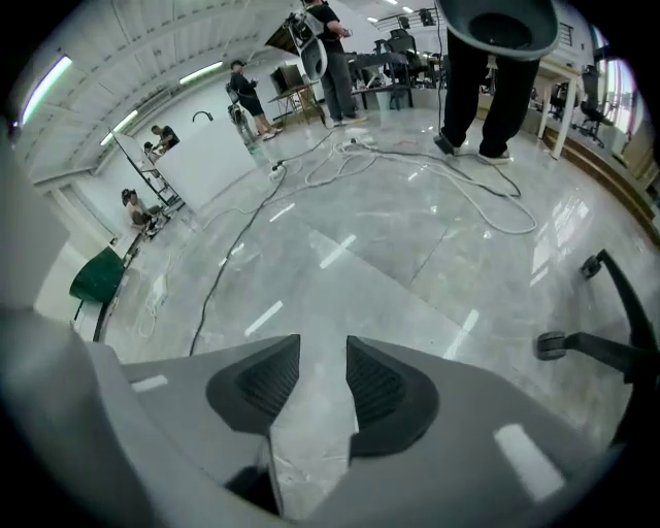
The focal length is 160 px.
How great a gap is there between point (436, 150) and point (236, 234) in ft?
3.53

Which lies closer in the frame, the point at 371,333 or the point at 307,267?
the point at 371,333

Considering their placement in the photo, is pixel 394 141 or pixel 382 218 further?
pixel 394 141

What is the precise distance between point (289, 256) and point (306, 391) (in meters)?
0.34

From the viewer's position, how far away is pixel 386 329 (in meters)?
0.27

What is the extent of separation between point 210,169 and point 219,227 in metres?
0.82

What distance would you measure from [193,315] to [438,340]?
27.17 inches

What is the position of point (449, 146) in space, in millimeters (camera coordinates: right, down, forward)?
(569, -528, 515)

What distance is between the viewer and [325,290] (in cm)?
35.2

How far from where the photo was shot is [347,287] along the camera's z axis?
13.41 inches

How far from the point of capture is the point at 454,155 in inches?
21.11

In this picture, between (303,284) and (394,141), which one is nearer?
(303,284)

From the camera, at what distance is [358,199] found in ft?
1.69

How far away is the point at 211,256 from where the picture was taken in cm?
58.8

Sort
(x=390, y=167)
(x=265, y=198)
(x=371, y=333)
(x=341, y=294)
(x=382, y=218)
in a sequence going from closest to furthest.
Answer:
(x=371, y=333) → (x=341, y=294) → (x=382, y=218) → (x=390, y=167) → (x=265, y=198)

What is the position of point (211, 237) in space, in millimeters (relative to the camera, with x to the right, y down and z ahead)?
(-589, -117, 691)

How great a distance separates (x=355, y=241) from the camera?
41.1 cm

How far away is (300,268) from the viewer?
1.342 feet

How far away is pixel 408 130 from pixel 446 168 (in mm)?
719

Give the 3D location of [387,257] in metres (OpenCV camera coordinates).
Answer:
(0.144, -0.008, 0.355)

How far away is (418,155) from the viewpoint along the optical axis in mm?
613

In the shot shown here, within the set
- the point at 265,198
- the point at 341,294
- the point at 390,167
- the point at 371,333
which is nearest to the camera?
the point at 371,333

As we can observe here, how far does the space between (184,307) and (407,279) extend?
29.39 inches
